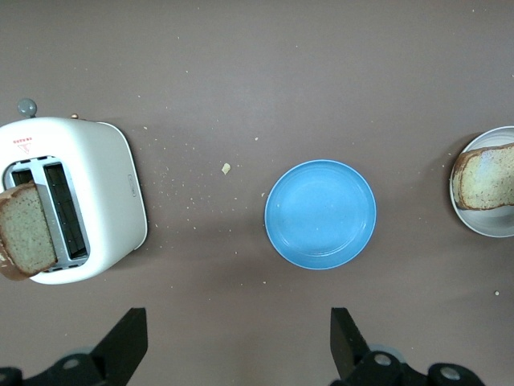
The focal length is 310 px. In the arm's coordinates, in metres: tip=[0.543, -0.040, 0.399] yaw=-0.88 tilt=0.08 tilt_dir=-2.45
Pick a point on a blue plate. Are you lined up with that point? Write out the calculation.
Blue plate: at (320, 215)
Where the gripper would land: (254, 192)
Offset right in the image ≈ 0.120 m
Offset up in the image ≈ -0.042 m
Image right, in the arm's axes = (cos(yaw), sin(yaw)) = (cos(-0.88), sin(-0.88)) = (0.637, -0.771)
Image up, in the arm's axes = (-sin(yaw), cos(yaw)) = (0.771, 0.637)
Move = offset right × image right + offset up × image up = 0.120 × (0.637, -0.771) + (-0.042) × (0.771, 0.637) = (0.044, -0.119) m
Goal = tip + move = (0.543, -0.040) + (0.044, -0.119) = (0.587, -0.159) m
Distance to move = √(0.044² + (-0.119)²) = 0.127 m
Lined up (within 0.02 m)? 0.127 ≥ 0.02, so no
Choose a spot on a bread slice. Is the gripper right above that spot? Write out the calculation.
Bread slice: at (27, 252)
Where the gripper would land: (254, 192)
Offset right in the image ≈ -0.266 m
Offset up in the image ≈ -0.034 m
Image right, in the arm's axes = (cos(yaw), sin(yaw)) = (cos(-0.88), sin(-0.88)) = (0.637, -0.771)
Image up, in the arm's axes = (-sin(yaw), cos(yaw)) = (0.771, 0.637)
Move = offset right × image right + offset up × image up = -0.266 × (0.637, -0.771) + (-0.034) × (0.771, 0.637) = (-0.196, 0.183) m
Goal = tip + move = (0.543, -0.040) + (-0.196, 0.183) = (0.347, 0.143) m
Distance to move = √((-0.196)² + 0.183²) = 0.268 m
Lined up (within 0.02 m)? 0.268 ≥ 0.02, so no
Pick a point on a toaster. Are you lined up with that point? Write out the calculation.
Toaster: at (77, 160)
Where the gripper would land: (254, 192)
Offset right in the image ≈ -0.221 m
Offset up in the image ≈ 0.072 m
Image right, in the arm's axes = (cos(yaw), sin(yaw)) = (cos(-0.88), sin(-0.88)) = (0.637, -0.771)
Image up, in the arm's axes = (-sin(yaw), cos(yaw)) = (0.771, 0.637)
Move = offset right × image right + offset up × image up = -0.221 × (0.637, -0.771) + 0.072 × (0.771, 0.637) = (-0.085, 0.216) m
Goal = tip + move = (0.543, -0.040) + (-0.085, 0.216) = (0.458, 0.176) m
Distance to move = √((-0.085)² + 0.216²) = 0.232 m
Lined up (within 0.02 m)? 0.232 ≥ 0.02, so no
